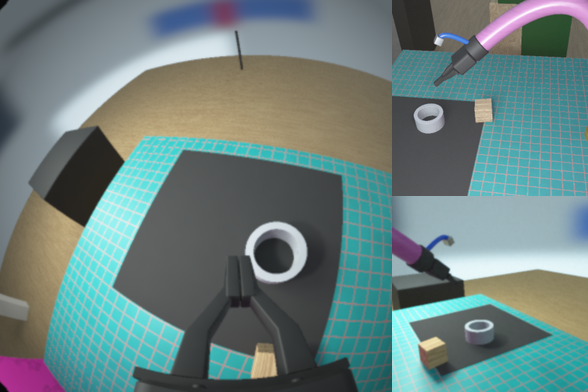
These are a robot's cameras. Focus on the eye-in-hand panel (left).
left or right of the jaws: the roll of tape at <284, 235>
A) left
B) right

B

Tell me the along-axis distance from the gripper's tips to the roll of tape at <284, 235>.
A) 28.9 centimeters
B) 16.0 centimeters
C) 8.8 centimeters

B

